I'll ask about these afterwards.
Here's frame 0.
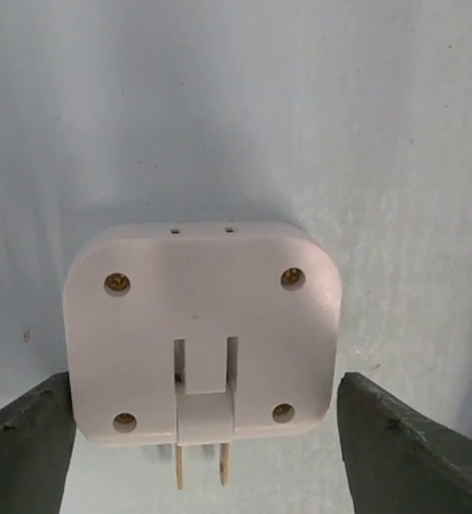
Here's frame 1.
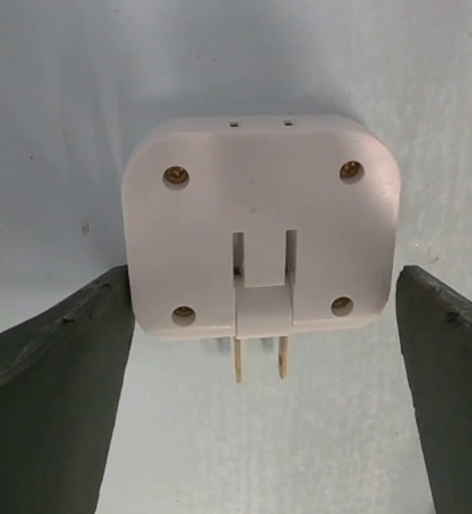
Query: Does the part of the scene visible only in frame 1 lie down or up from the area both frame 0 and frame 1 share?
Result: down
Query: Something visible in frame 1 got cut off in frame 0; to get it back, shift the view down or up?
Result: down
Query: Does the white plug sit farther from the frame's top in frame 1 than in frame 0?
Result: no
